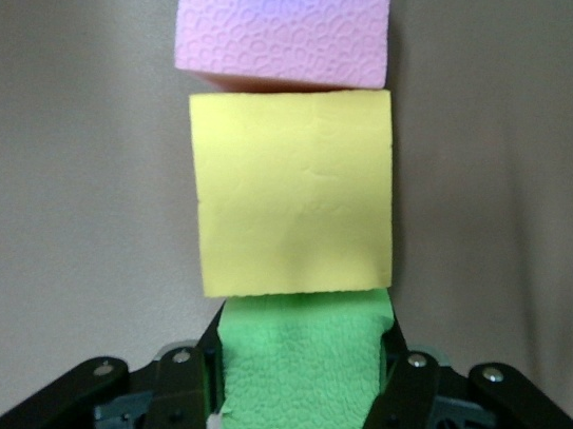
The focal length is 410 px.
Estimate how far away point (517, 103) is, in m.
0.184
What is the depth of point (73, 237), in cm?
17.5
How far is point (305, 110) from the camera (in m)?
0.119
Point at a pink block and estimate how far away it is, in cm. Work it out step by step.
Location: (284, 3)
Opposite edges: (178, 7), (387, 7)
Size in pixels = 387 - 178 = 209 px
True size ≈ 5.7 cm
Distance from the camera = focal length * true size / size in pixels = 410 * 5.7 / 209 = 11.2 cm
